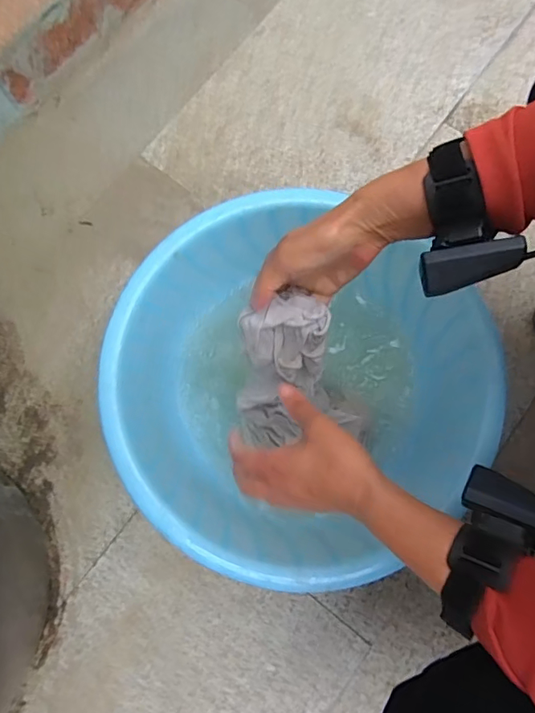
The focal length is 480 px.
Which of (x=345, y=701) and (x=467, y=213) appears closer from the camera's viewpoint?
(x=467, y=213)

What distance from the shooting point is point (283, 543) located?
44.8cm

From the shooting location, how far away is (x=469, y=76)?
2.152ft

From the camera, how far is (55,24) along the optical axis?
1.958ft

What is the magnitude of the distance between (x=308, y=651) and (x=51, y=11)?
810mm

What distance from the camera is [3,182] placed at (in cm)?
62.3

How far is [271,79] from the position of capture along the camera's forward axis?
2.163 ft

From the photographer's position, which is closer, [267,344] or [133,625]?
[267,344]

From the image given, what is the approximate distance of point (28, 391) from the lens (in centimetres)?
57.6

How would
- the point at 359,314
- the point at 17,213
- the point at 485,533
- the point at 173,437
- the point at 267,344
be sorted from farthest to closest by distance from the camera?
the point at 17,213 > the point at 359,314 > the point at 173,437 > the point at 267,344 > the point at 485,533

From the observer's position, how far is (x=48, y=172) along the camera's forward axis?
0.628 meters

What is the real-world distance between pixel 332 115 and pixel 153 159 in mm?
250

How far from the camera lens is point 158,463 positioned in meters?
0.453

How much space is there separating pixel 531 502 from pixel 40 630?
0.511 m

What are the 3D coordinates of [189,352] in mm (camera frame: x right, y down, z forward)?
(-90, -4, 546)

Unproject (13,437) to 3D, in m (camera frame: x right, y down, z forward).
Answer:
(-0.302, 0.097, 0.564)

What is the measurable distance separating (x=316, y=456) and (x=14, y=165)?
0.563 m

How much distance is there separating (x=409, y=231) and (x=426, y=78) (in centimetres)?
43.7

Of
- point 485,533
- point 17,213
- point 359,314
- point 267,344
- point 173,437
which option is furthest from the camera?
point 17,213

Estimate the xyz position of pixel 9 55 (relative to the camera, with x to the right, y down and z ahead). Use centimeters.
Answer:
(-30.8, -35.9, 56.6)

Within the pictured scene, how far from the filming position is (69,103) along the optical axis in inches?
25.79

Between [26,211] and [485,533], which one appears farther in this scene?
[26,211]

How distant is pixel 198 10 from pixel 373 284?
0.494m
